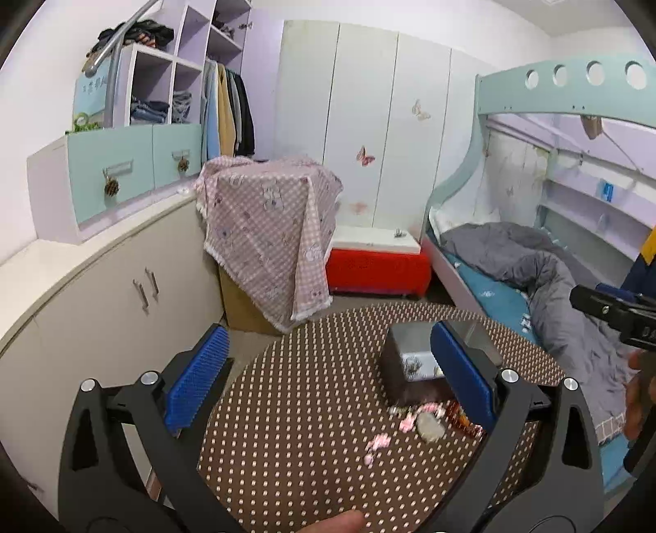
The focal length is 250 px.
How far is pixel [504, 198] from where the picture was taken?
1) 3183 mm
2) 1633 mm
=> 2
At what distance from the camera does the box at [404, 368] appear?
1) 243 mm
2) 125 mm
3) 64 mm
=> 1
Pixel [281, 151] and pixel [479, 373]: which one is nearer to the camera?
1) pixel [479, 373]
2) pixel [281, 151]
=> 1
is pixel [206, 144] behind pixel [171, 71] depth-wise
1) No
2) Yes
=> 2
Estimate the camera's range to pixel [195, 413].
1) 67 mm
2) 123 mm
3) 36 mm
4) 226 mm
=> 1
